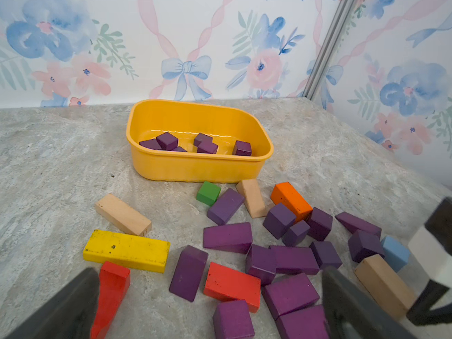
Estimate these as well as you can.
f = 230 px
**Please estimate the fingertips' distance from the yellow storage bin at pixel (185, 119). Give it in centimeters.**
39.4

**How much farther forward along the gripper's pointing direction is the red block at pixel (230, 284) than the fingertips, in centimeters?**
9.8

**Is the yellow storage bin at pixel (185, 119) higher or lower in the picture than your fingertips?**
Higher.

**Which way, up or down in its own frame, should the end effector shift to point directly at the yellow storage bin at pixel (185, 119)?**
down

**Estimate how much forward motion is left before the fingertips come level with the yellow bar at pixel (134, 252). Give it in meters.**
0.118

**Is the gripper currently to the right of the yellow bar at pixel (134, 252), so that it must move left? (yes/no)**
Yes.

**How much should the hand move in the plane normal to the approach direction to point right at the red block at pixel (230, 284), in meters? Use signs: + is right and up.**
[0.021, -0.154]

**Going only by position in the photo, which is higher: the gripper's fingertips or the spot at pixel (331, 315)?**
The gripper's fingertips.

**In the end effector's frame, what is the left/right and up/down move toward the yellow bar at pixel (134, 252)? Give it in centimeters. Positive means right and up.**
[-8.6, -13.0]

